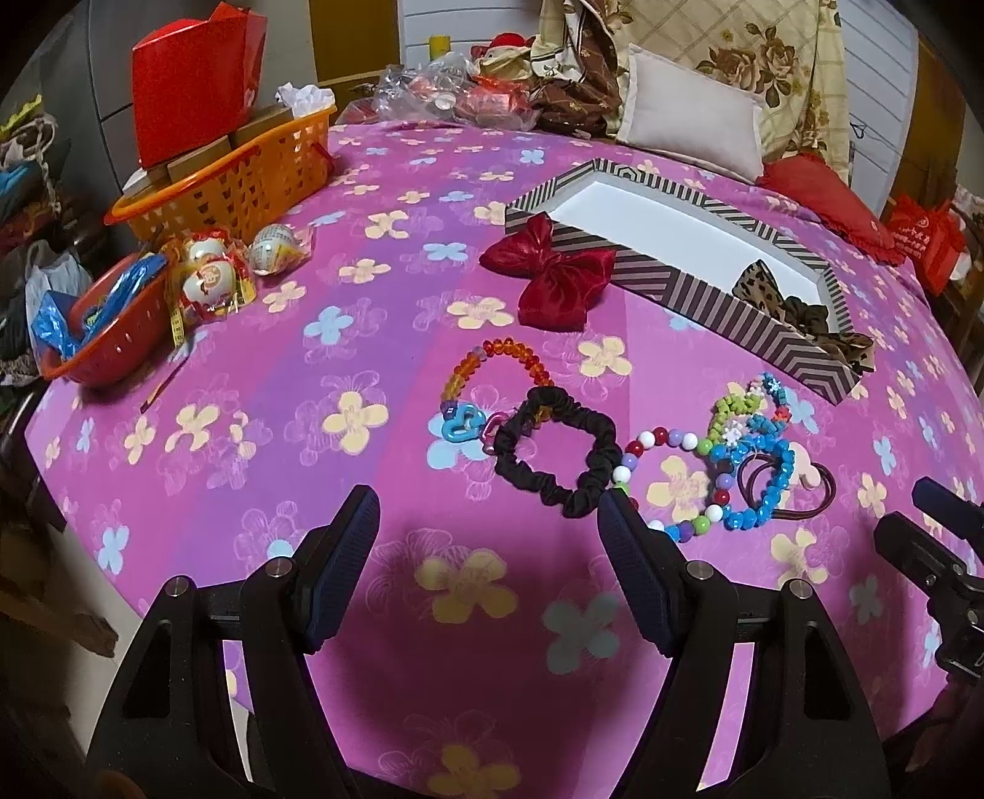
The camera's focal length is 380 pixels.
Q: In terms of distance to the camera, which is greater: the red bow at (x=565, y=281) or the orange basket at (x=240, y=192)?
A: the orange basket
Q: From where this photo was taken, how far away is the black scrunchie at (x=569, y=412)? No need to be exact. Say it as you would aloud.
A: twenty centimetres
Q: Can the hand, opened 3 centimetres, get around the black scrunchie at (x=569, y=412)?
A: nope
